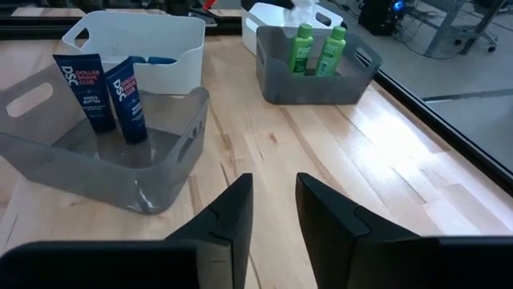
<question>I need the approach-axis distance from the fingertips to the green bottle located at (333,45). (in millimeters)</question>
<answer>Around 393 millimeters forward.</answer>
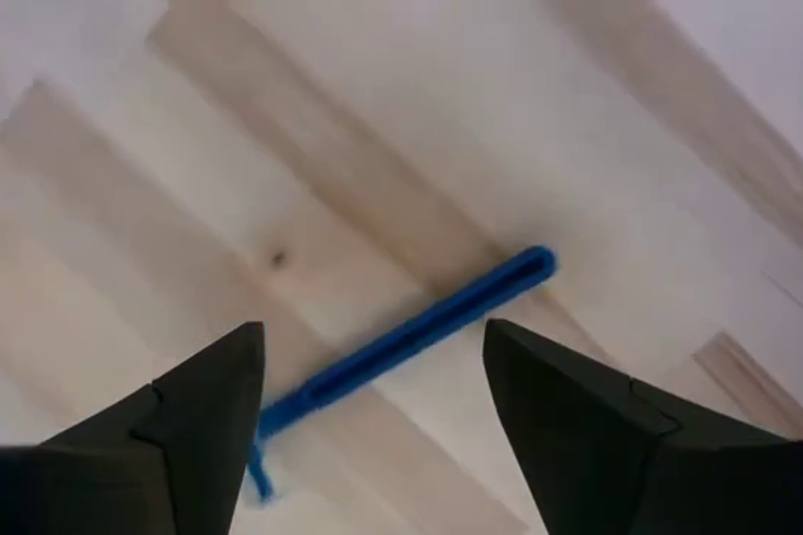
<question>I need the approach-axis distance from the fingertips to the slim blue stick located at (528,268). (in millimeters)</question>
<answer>Around 35 millimeters forward.</answer>
